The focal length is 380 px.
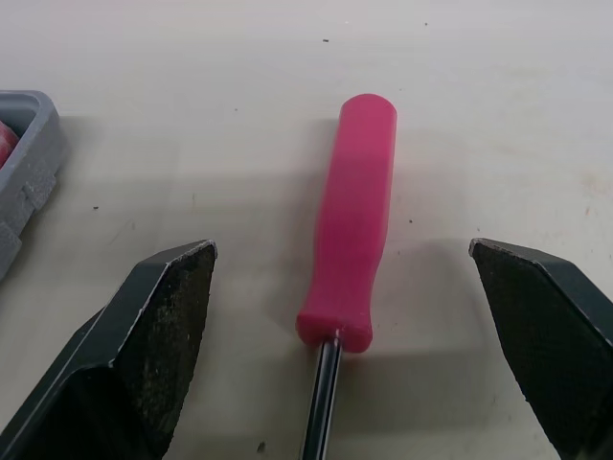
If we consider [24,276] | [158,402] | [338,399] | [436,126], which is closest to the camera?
[158,402]

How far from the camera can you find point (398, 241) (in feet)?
0.382

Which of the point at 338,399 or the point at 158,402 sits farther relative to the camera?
the point at 338,399

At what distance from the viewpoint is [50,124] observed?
12.3 centimetres

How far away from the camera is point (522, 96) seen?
0.153m

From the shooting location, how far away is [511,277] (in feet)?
0.268

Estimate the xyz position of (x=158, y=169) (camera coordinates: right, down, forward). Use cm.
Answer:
(-5.4, -2.3, 13.7)

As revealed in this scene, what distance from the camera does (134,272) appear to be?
70mm

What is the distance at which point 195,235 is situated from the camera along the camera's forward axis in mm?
119

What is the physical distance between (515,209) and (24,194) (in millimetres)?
154

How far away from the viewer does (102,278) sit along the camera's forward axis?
10.9 cm

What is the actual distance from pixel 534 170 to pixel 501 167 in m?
0.012

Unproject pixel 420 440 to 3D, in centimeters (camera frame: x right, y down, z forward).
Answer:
(2.7, 4.8, 8.4)

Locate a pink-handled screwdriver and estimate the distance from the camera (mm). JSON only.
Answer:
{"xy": [350, 248], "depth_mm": 94}

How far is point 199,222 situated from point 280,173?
0.033 meters

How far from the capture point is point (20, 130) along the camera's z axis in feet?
0.430

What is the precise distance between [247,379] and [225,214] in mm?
54

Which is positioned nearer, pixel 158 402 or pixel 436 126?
pixel 158 402
